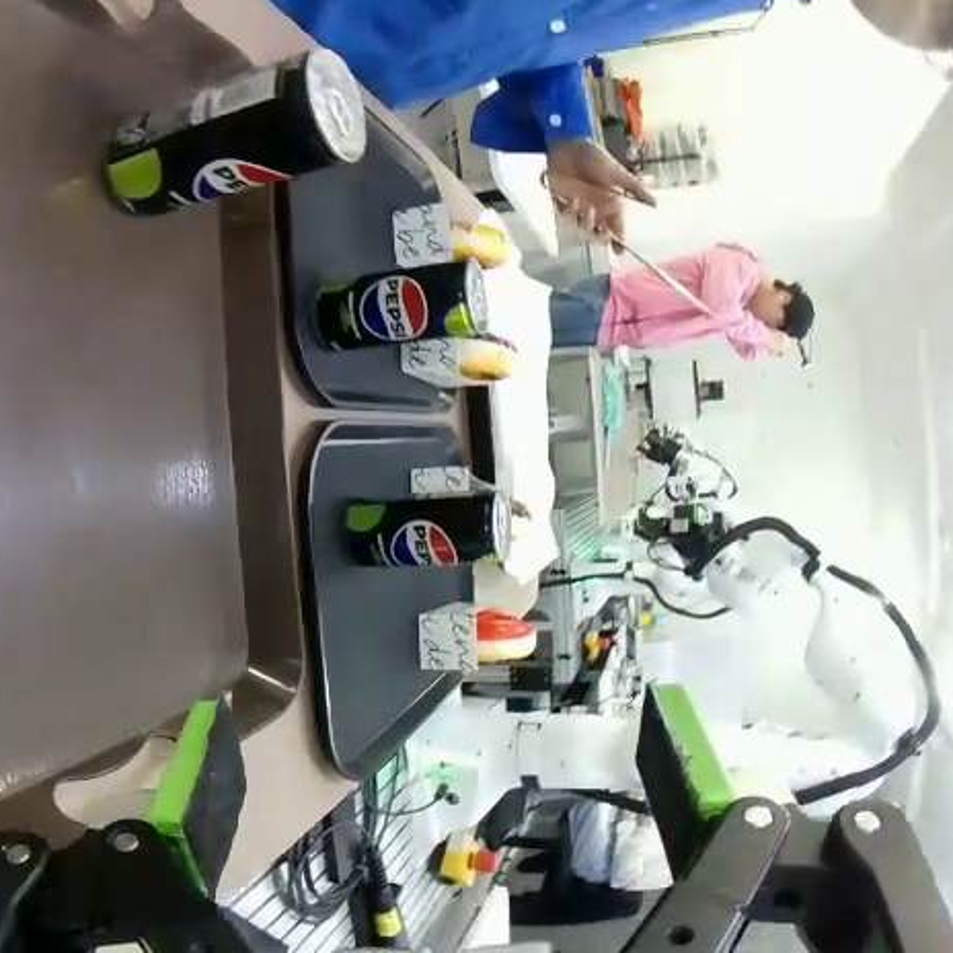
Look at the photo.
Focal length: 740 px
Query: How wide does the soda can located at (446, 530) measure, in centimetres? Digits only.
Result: 4.9
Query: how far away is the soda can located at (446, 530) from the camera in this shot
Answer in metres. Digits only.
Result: 0.525
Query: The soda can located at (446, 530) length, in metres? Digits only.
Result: 0.119
